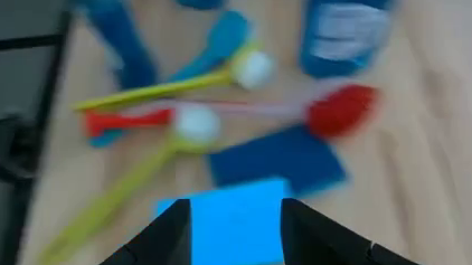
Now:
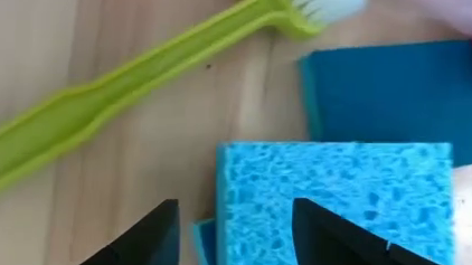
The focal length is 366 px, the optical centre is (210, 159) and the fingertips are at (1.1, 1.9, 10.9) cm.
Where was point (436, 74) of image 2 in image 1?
[282, 147]
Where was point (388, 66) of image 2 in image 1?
[252, 151]
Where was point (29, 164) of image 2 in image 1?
[83, 232]
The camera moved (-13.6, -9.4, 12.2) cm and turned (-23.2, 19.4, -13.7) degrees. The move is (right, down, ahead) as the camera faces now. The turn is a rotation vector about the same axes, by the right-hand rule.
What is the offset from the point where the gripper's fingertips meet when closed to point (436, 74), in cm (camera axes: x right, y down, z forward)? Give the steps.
Same point in image 1: (282, 147)
Lens distortion: small
With the camera's turn undone = (282, 147) rotated by (23.2, -19.4, 13.7) degrees = (177, -7)
Parallax in x = 177 - 436 = -259 px
Pixels from centre = 177 - 210 = -33 px
Depth = (focal length × move right - pixels from centre × move ahead) / parallax = (366 × (-13.6) - (-33) × 12.2) / (-259) = (-4977.6 - (-402.6)) / (-259) = -4575 / (-259) = 17.7 cm
Right of the camera ≈ 11.1 cm
Down from the camera ≈ -4.2 cm
Offset = (right, down, depth) - fingertips = (11.1, -4.2, 17.7) - (1.1, 1.9, 10.9) = (10.0, -6.1, 6.8) cm
Between the fingers? no
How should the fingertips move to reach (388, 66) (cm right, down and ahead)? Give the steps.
Same point in image 1: (252, 151)
Lens distortion: small
With the camera's turn undone = (252, 151) rotated by (23.2, -19.4, 13.7) degrees = (144, -13)
Parallax in x = 144 - 388 = -244 px
Pixels from centre = 144 - 210 = -66 px
Depth = (focal length × move right - pixels from centre × move ahead) / parallax = (366 × (-13.6) - (-66) × 12.2) / (-244) = (-4977.6 - (-805.2)) / (-244) = -4172.4 / (-244) = 17.1 cm
Right of the camera = (x - centre x) × depth / focal length = (388 - 210) × 17.1 / 366 = 8.3 cm
Down from the camera = (y - centre y) × depth / focal length = (66 - 159) × 17.1 / 366 = -4.3 cm
Offset = (right, down, depth) - fingertips = (8.3, -4.3, 17.1) - (1.1, 1.9, 10.9) = (7.2, -6.2, 6.2) cm
Between the fingers? no
